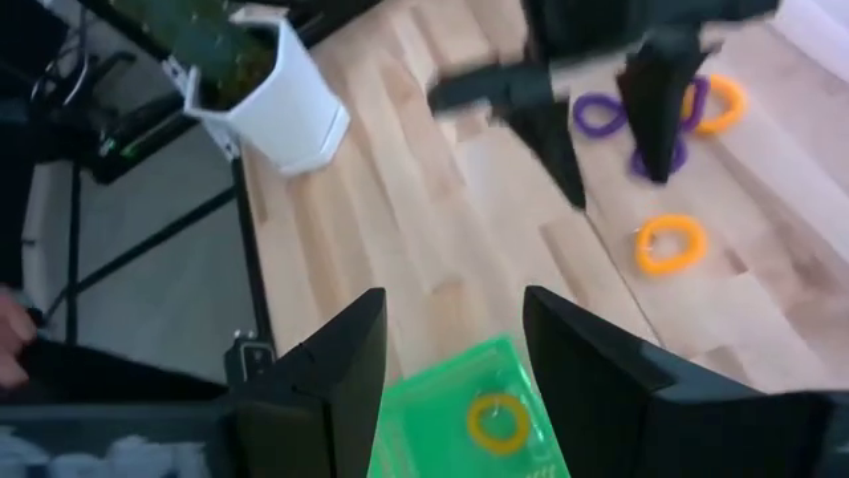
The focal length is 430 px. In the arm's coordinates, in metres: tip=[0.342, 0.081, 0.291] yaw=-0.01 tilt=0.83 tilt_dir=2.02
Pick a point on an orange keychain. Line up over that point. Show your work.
Orange keychain: at (679, 223)
Spot straight below the gripper: (591, 374)
Error right in the picture ≈ 0.088 m
Error up in the picture ≈ 0.122 m
Picture right, in the arm's axes = (cos(yaw), sin(yaw)) = (cos(-0.01), sin(-0.01)) = (1.000, -0.010)
Picture up, in the arm's axes = (-sin(yaw), cos(yaw)) = (0.010, 1.000)
Move = error right * picture right + error up * picture up = 0.088 * (1.000, -0.010) + 0.122 * (0.010, 1.000) = (0.089, 0.121) m
Target = tip + move = (0.342, 0.081) + (0.089, 0.121) = (0.431, 0.202) m
Distance to move = sqrt(0.089^2 + 0.121^2) = 0.150 m
Already lined up (within 0.02 m)? 0.150 >= 0.02, so no
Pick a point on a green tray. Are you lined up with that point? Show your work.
Green tray: at (426, 446)
Spot straight below the gripper: (591, 374)
Error right in the picture ≈ -0.147 m
Error up in the picture ≈ -0.060 m
Picture right, in the arm's axes = (cos(yaw), sin(yaw)) = (cos(-0.01), sin(-0.01)) = (1.000, -0.010)
Picture up, in the arm's axes = (-sin(yaw), cos(yaw)) = (0.010, 1.000)
Move = error right * picture right + error up * picture up = -0.147 * (1.000, -0.010) + (-0.060) * (0.010, 1.000) = (-0.148, -0.059) m
Target = tip + move = (0.342, 0.081) + (-0.148, -0.059) = (0.194, 0.022) m
Distance to move = sqrt((-0.148)^2 + (-0.059)^2) = 0.159 m
Lined up (within 0.02 m)? 0.159 >= 0.02, so no
